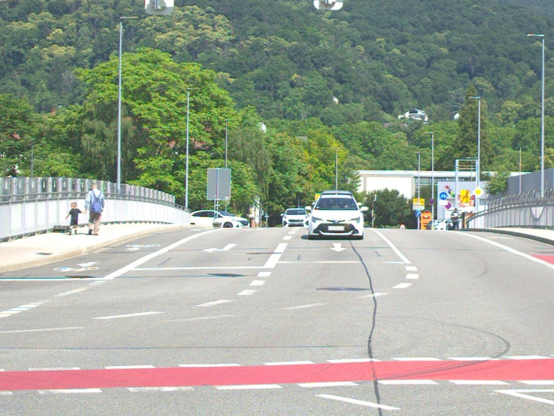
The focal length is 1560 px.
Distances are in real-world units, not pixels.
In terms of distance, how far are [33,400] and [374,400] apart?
2.64 meters

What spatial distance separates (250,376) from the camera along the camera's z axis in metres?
13.8

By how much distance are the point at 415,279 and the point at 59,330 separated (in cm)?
1268

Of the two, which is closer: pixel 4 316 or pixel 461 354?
pixel 461 354

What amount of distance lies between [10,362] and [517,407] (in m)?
5.34

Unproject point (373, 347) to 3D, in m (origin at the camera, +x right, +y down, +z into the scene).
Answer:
(1.03, 1.49, 16.70)

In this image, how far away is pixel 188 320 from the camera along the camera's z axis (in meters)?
20.1

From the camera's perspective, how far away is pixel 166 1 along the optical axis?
29.0 metres

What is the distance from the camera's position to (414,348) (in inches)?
649

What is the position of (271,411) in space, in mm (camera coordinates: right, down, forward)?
(-41, 1477, 11408)

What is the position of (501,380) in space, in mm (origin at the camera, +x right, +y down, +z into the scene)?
(1973, 1500, 13619)

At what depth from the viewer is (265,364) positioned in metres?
14.8

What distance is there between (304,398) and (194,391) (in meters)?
1.02

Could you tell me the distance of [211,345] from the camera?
663 inches

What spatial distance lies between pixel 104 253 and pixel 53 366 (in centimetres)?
2598

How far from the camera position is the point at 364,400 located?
1211cm

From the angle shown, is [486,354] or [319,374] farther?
[486,354]

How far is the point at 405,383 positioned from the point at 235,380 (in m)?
1.48

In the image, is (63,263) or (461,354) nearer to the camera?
(461,354)

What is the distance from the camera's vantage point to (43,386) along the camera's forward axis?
13.0 metres

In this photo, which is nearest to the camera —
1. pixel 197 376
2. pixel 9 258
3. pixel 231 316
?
pixel 197 376

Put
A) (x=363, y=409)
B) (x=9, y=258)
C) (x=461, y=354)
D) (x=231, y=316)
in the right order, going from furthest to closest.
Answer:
1. (x=9, y=258)
2. (x=231, y=316)
3. (x=461, y=354)
4. (x=363, y=409)

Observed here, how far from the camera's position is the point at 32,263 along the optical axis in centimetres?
3605
